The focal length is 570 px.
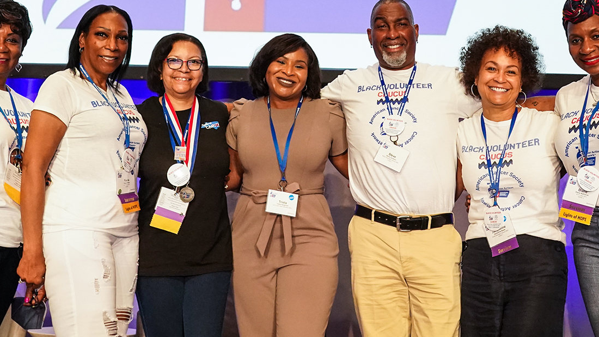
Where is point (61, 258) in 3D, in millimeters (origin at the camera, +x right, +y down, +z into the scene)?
(-915, 346, 2191)

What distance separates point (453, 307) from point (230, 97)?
2136 millimetres

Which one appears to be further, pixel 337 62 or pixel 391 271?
pixel 337 62

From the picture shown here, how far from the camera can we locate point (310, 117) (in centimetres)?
277

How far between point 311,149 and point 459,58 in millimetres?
922

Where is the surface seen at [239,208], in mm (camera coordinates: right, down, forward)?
(-291, 195, 2759)

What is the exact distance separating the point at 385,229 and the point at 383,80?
29.3 inches

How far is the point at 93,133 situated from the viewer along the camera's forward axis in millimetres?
2337

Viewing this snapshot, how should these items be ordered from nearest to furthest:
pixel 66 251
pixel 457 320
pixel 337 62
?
pixel 66 251 < pixel 457 320 < pixel 337 62

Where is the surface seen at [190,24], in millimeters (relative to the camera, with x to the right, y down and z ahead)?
(-697, -921, 3637)

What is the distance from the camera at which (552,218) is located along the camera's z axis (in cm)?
250

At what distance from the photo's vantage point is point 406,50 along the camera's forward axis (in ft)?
9.21

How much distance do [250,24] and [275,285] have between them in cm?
177

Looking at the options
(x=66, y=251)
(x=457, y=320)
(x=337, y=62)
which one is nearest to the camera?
(x=66, y=251)

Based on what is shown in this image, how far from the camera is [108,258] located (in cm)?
230

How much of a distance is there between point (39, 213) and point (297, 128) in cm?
119

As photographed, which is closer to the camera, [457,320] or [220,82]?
[457,320]

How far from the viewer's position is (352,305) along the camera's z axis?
3.99 m

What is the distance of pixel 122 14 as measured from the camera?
102 inches

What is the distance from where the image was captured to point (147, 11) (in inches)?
143

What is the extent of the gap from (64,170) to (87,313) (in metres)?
0.57

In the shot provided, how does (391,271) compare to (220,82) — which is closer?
(391,271)

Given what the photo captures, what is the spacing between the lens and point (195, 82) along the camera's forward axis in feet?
8.91
